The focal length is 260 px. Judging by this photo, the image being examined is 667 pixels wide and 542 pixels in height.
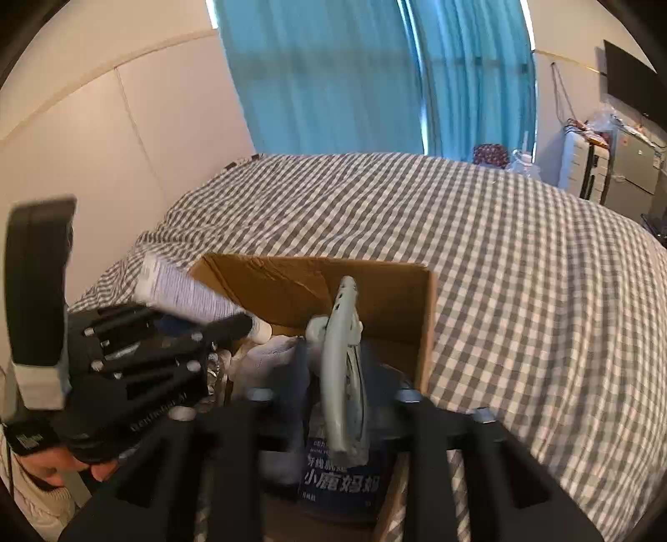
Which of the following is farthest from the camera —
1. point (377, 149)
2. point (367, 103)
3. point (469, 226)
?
point (377, 149)

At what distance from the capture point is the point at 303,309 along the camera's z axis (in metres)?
0.238

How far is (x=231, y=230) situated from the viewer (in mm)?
437

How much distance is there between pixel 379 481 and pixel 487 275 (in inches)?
9.06

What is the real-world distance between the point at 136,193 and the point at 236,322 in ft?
1.894

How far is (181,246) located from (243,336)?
37.4 centimetres

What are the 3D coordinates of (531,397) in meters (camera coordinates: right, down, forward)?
(0.170, 0.101, 0.154)

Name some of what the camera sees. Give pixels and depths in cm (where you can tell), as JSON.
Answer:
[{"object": "grey-green hanger", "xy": [344, 367]}, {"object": "padded wall", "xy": [125, 137]}, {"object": "dark blue packet", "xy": [342, 478], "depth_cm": 11.7}, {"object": "white tube", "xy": [183, 292]}, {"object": "open cardboard box", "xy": [387, 283], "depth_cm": 18.1}]

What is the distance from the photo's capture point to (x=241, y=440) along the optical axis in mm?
60

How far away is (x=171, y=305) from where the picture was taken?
0.125 metres

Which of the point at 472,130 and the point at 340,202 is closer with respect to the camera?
the point at 340,202

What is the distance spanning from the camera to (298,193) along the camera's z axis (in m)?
0.476

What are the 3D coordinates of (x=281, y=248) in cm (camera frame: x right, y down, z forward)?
(-7.3, -4.4, 35.5)

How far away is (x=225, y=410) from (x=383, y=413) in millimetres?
55

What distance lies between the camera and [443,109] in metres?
1.508

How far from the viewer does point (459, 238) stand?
0.952 ft

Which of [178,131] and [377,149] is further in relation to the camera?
[377,149]

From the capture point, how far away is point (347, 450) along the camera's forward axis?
79 mm
